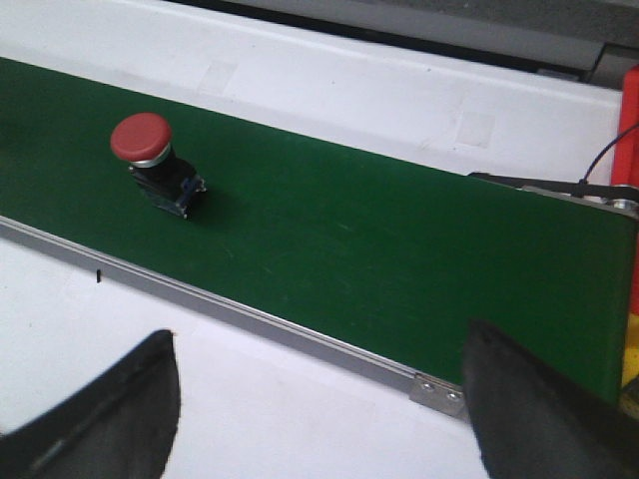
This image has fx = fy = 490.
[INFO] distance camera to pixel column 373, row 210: 349 mm
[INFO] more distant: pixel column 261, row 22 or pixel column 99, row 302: pixel column 261, row 22
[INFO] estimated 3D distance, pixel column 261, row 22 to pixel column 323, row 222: 327 mm
